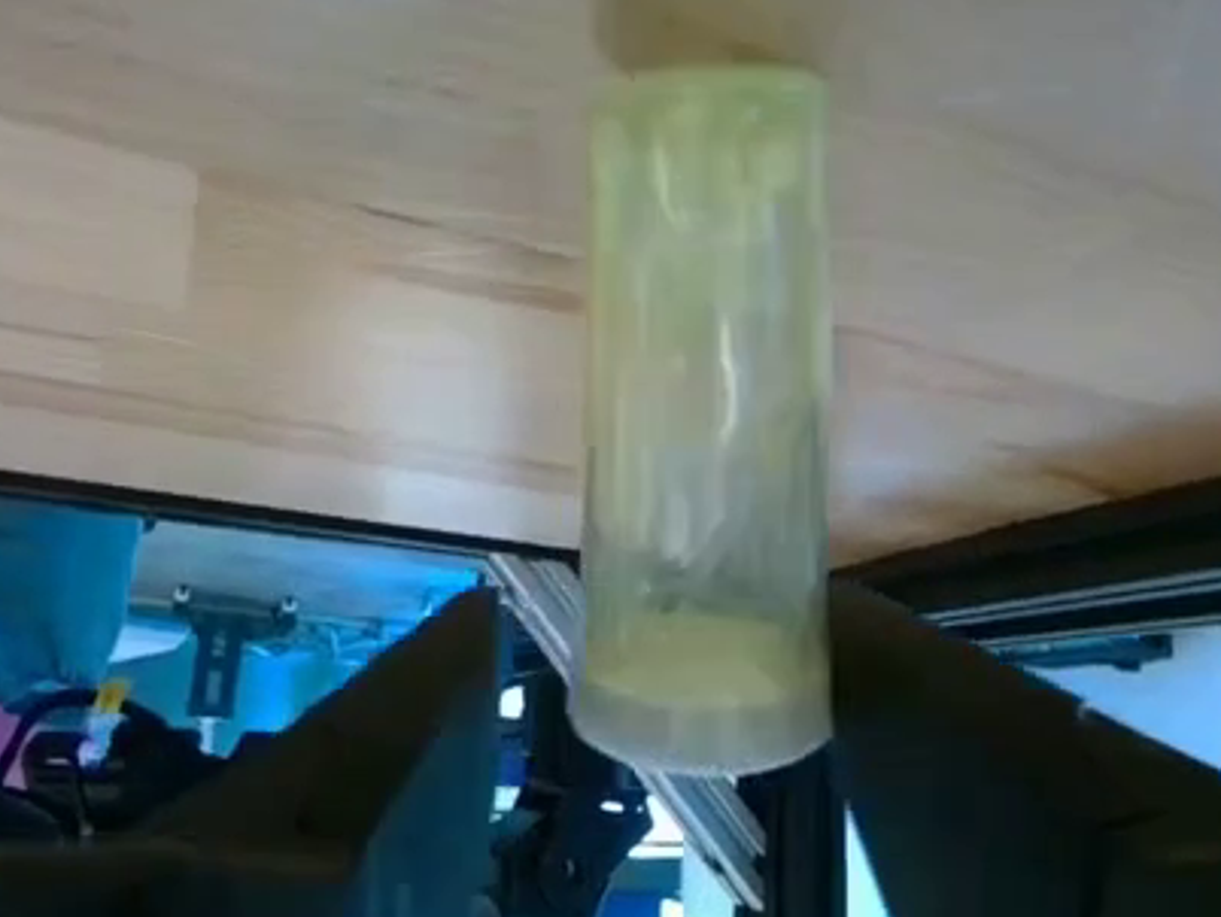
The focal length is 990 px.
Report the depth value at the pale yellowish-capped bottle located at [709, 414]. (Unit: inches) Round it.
4 inches
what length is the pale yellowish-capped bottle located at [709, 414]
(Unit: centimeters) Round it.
7 centimeters
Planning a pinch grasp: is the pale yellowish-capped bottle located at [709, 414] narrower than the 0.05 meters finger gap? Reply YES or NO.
YES
